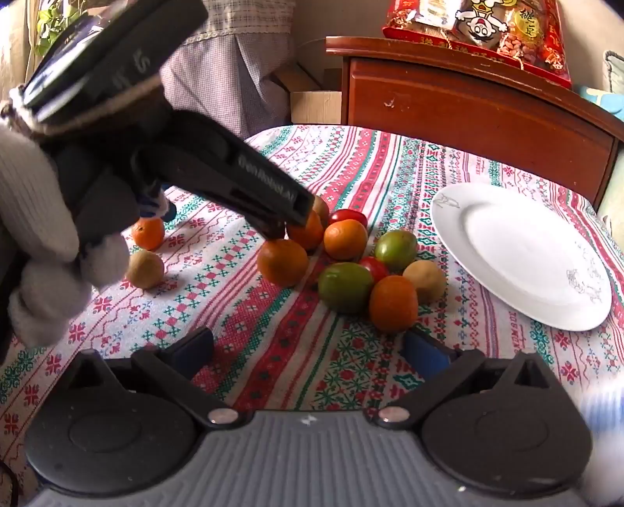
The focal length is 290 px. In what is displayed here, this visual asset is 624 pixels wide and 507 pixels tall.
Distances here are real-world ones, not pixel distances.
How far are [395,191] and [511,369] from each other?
0.812 ft

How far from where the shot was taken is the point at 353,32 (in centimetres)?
61.1

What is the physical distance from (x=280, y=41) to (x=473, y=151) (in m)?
0.46

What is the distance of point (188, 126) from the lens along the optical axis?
0.326 ft

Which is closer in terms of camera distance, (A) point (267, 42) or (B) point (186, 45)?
(B) point (186, 45)

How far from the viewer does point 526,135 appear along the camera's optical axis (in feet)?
0.96

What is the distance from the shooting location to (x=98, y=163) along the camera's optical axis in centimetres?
8.7

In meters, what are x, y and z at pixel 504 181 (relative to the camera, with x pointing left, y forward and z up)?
(-0.274, 0.326, 0.113)

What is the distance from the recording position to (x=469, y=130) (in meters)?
0.33

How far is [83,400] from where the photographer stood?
49mm

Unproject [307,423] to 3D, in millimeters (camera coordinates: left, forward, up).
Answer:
(0, 55, -34)

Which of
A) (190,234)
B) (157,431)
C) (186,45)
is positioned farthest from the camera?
(186,45)

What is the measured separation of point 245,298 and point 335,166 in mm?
226

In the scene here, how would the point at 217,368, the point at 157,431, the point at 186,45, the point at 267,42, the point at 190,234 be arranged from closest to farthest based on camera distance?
the point at 157,431, the point at 217,368, the point at 190,234, the point at 186,45, the point at 267,42

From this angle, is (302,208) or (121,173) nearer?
(121,173)

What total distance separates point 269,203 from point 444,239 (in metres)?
0.14

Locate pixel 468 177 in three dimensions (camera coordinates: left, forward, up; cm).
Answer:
(-20.7, 32.3, 11.0)

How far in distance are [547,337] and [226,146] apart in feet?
0.74

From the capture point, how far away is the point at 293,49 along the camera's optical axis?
0.56 meters

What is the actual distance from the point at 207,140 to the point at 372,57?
1.111ft

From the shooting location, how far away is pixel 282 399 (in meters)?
0.12

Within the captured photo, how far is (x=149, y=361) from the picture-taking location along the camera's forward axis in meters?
0.07
